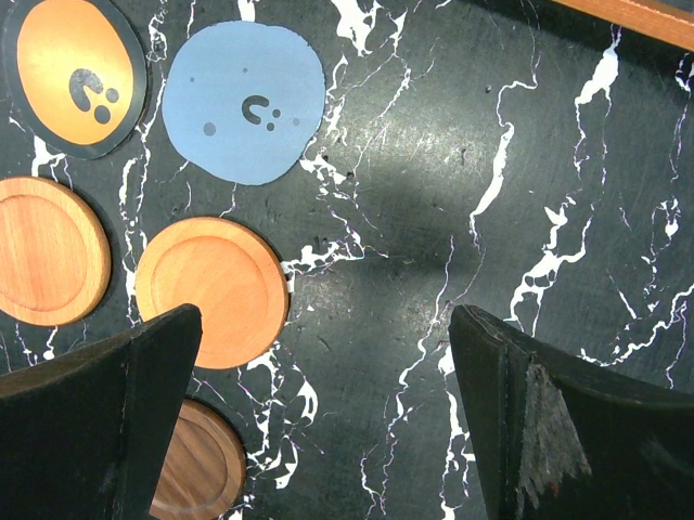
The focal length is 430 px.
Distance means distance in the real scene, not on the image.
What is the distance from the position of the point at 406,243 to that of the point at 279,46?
0.398 feet

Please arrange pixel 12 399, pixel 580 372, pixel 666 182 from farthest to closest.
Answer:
pixel 666 182 → pixel 580 372 → pixel 12 399

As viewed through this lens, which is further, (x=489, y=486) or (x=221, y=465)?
(x=221, y=465)

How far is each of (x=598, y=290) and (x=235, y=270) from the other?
0.197 meters

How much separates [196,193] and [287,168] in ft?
0.178

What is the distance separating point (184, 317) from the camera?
0.132 meters

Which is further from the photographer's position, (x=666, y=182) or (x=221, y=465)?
(x=221, y=465)

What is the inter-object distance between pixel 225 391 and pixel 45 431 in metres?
0.201

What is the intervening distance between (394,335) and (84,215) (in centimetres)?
18.8

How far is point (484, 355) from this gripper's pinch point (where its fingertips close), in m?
0.057

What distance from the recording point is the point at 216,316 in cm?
24.5

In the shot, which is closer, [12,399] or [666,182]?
[12,399]

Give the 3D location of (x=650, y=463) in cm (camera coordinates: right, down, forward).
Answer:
(4.1, 2.7, 5.7)

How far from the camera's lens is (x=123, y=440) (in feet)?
0.310

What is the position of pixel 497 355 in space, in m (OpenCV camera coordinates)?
(0.037, 0.023, 0.105)

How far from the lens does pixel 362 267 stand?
0.237 metres

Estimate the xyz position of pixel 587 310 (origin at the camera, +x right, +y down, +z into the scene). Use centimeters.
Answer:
(12.9, 2.5, 22.9)

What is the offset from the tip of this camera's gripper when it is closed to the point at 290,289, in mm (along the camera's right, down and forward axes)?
(-25, -2, 94)

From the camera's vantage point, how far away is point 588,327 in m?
0.231

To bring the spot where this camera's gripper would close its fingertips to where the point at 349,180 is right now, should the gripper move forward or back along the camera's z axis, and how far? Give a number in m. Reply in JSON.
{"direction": "forward", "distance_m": 0.079}

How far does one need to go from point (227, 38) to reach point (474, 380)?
0.204m

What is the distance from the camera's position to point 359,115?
0.220 m

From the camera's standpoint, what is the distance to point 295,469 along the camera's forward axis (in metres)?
0.268

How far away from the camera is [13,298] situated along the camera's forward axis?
10.09 inches

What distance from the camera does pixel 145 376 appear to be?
10.5 cm

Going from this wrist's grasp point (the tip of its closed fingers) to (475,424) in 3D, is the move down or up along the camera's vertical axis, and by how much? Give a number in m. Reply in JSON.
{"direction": "down", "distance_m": 0.029}

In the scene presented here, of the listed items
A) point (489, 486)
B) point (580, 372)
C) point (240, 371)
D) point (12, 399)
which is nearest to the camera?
point (12, 399)
